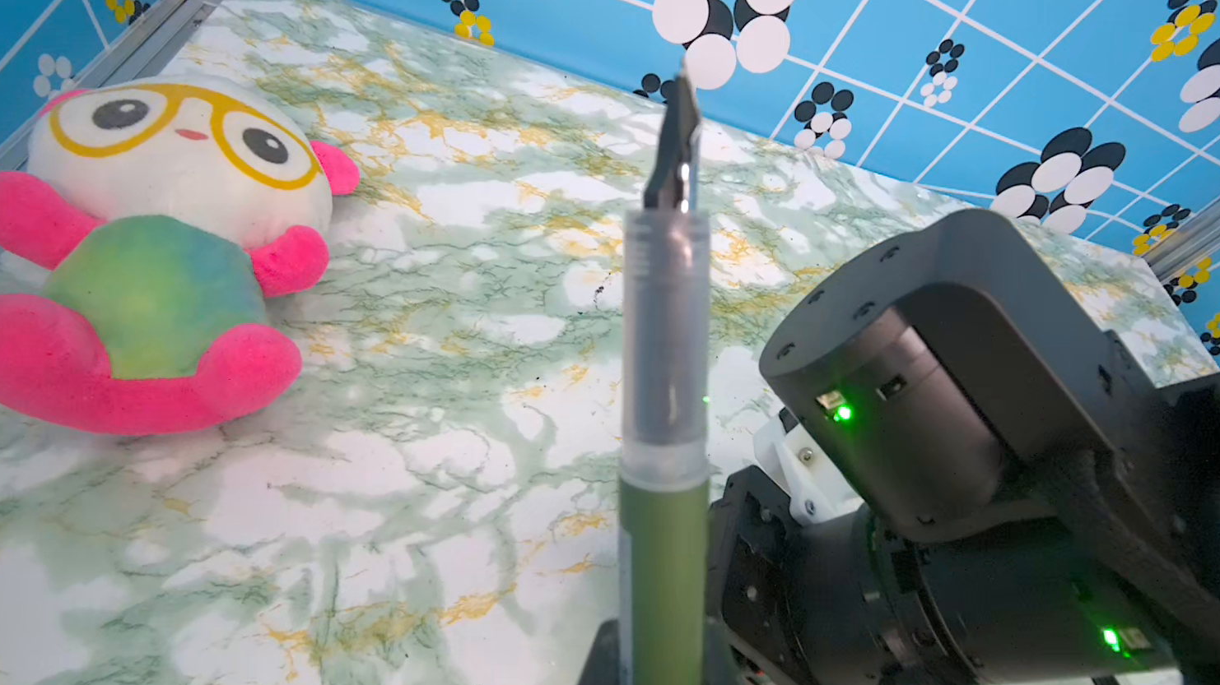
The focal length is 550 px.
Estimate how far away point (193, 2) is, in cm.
45.3
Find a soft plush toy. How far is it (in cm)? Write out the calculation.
Pixel: (169, 205)
Endpoints: (92, 432), (202, 77)
Apparent size = √((202 - 92)² + (432 - 77)²) = 372 px
Actual size ≈ 17.3 cm
Depth = focal length × actual size / apparent size = 550 × 17.3 / 372 = 25.6 cm
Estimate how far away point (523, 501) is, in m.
0.307
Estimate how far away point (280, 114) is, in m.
0.319
